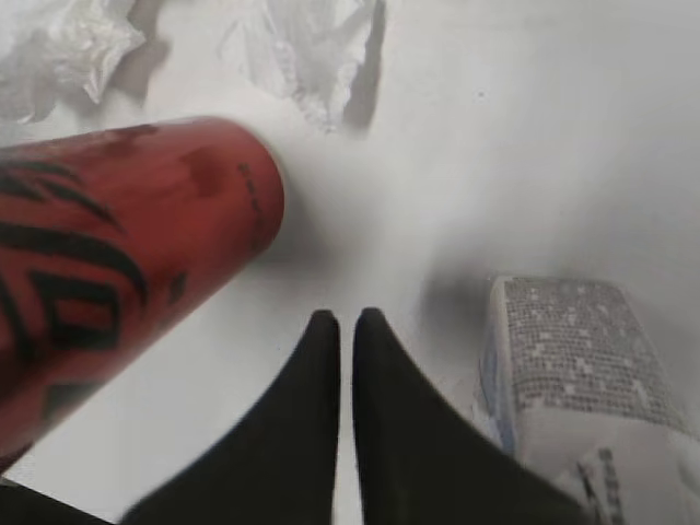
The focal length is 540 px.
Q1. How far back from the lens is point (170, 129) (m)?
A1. Roughly 0.149 m.

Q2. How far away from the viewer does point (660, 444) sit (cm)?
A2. Roughly 9.1 cm.

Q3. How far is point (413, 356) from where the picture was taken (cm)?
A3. Roughly 19.6 cm.

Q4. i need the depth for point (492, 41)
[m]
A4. Roughly 0.161 m.

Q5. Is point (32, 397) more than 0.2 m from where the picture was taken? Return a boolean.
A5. False

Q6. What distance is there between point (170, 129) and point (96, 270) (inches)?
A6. Roughly 2.5 in.

